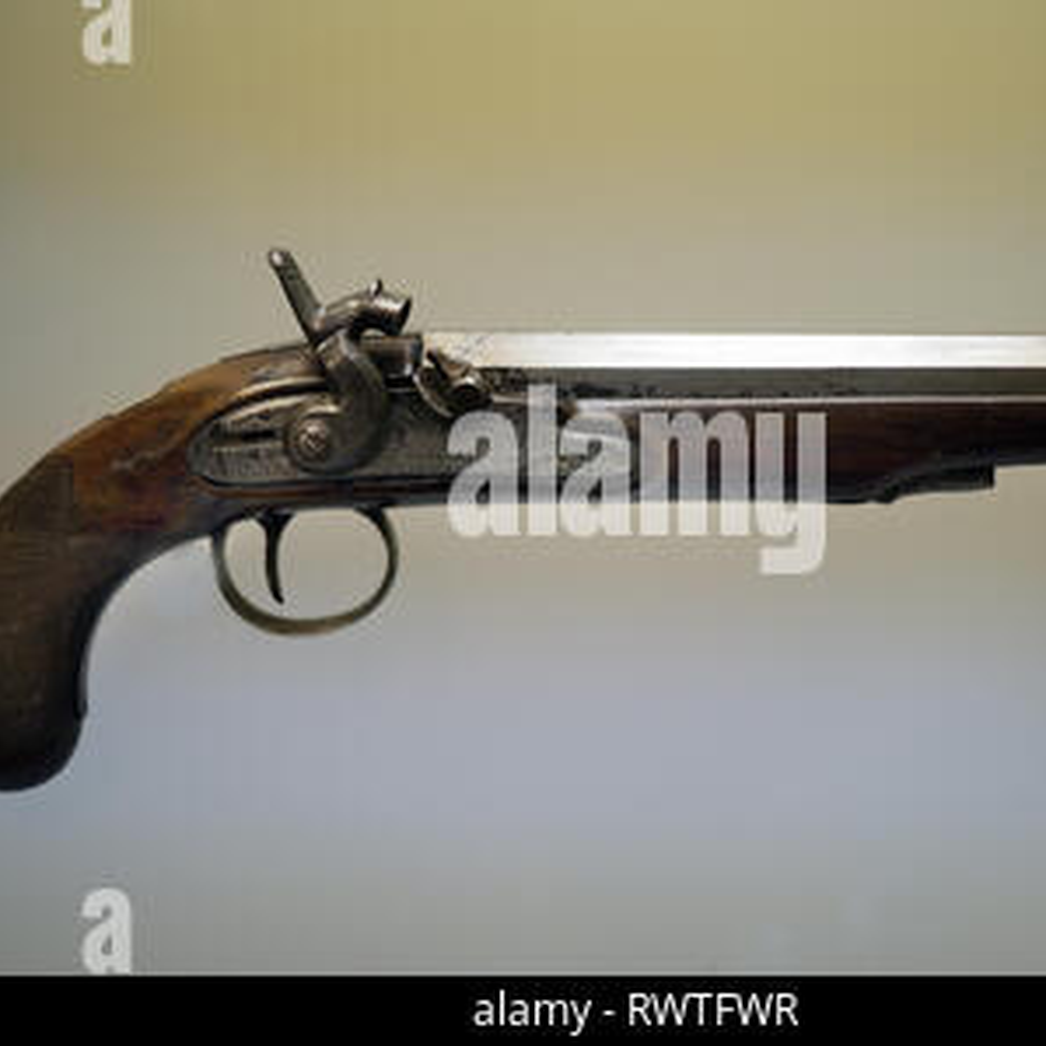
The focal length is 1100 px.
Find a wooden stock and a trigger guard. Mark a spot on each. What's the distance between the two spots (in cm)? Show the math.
Wooden stock: at (159, 509), depth ≈ 28.4 cm
Trigger guard: at (316, 620), depth ≈ 30.8 cm
Difference in the image plane ≈ 4.6 cm
Depth difference = 30.8 − 28.4 = 2.4 cm
Distance = √(difference in the image plane² + depth difference²) = √(4.6² + 2.4²) = 5.2 cm
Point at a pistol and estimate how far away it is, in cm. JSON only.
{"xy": [432, 407], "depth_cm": 27.6}
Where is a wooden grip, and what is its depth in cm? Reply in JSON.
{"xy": [64, 578], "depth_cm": 28.9}
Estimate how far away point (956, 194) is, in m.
0.335
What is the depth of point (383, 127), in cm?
32.7
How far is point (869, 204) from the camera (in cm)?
33.4
